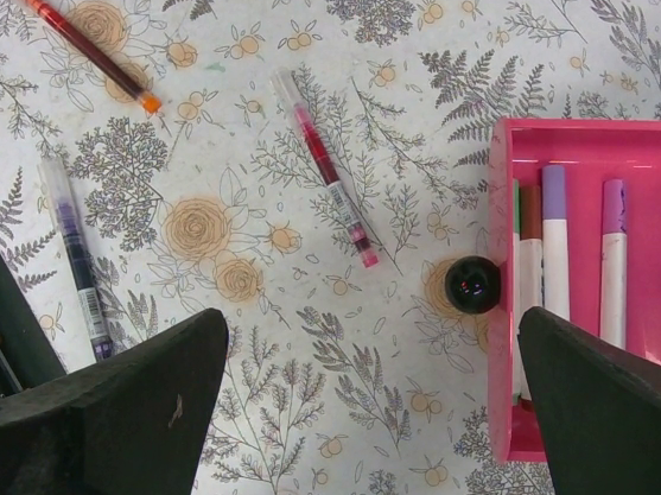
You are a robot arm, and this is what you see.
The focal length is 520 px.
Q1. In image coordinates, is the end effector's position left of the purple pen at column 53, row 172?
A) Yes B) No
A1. B

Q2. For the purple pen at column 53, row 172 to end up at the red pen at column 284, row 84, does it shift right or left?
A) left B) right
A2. B

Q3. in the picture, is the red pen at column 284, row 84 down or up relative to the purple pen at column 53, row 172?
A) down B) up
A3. B

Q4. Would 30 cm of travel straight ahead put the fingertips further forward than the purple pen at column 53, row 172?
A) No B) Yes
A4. B

